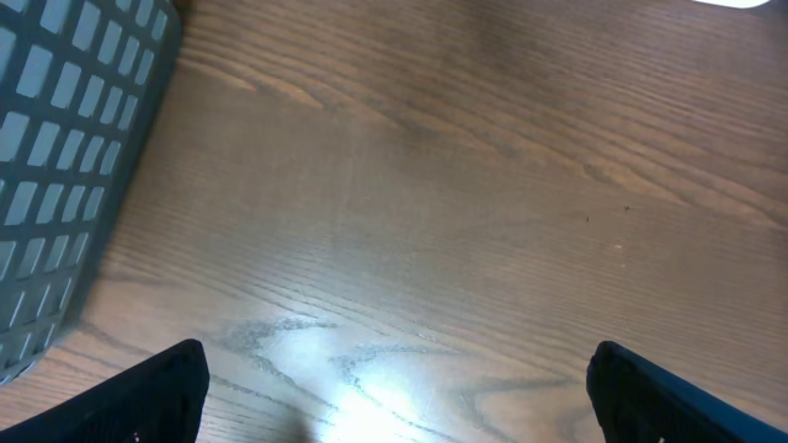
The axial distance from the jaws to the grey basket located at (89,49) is 18.7 centimetres.
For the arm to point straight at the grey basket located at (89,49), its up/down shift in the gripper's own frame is 6.1 centimetres up.
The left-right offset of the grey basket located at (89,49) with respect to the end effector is 18.5 centimetres to the left.
